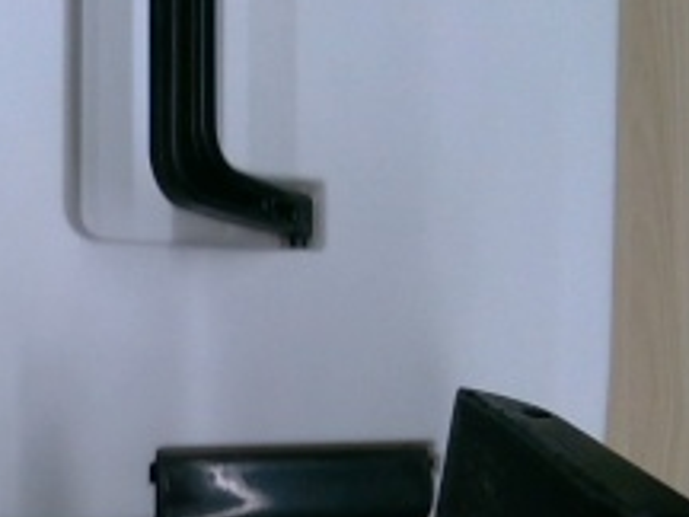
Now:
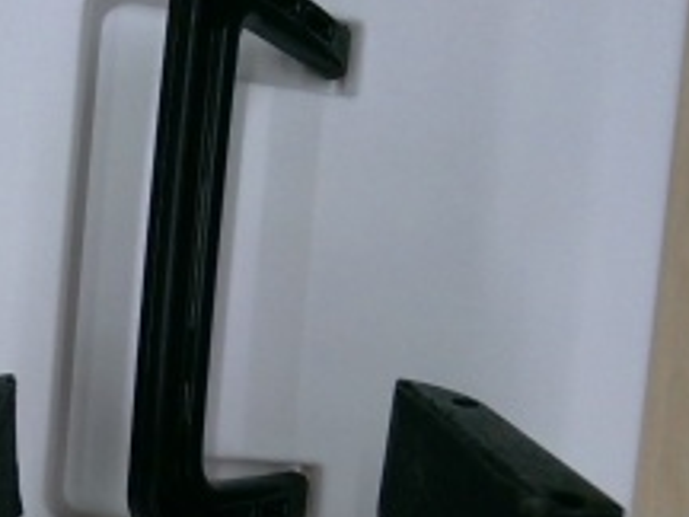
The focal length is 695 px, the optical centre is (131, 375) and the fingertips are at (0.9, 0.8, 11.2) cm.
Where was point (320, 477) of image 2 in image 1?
[323, 196]
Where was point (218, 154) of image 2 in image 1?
out of view
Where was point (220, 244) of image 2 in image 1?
out of view
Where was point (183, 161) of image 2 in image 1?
out of view
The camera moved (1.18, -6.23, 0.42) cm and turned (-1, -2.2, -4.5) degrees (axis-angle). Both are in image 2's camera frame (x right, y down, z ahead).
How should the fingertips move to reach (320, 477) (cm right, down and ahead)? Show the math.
Same point in image 1: (323, 196)
Lens distortion: small
Corrected for the turn = (323, 196) rotated by (1, 2.2, 4.5) degrees = (367, 198)
Shift in y = 198 − 477 = -279 px
Pixels from centre = 198 − 375 = -177 px
Depth = (focal length × move down − pixels from centre × move ahead) ÷ shift = (695 × (-6.23) − (-177) × 0.42) ÷ (-279) = (-4329.85 − (-74.34)) ÷ (-279) = -4255.51 ÷ (-279) = 15.3 cm
Right of the camera = (x − centre x) × depth ÷ focal length = (320 − 131) × 15.3 ÷ 695 = 4.2 cm
Down from the camera = (y − centre y) × depth ÷ focal length = (477 − 375) × 15.3 ÷ 695 = 2.2 cm
From the fingertips = (right, down, depth) − fingertips = (4.2, 2.2, 15.3) − (0.9, 0.8, 11.2) = (3.3, 1.4, 4.1) cm
Would closing now pinch that exact spot? no
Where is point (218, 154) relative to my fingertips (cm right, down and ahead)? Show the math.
Same point in image 1: out of view, so can't triangulate
Estimated depth ≈ 12.1 cm
Right of the camera = (x − centre x) × depth ÷ focal length = (218 − 131) × 12.1 ÷ 695 = 1.5 cm
Down from the camera = (y − centre y) × depth ÷ focal length = (154 − 375) × 12.1 ÷ 695 = -3.8 cm
From the fingertips = (right, down, depth) − fingertips = (1.5, -3.8, 12.1) − (0.9, 0.8, 11.2) = (0.6, -4.6, 0.9) cm
Would closing now pinch that exact spot? no
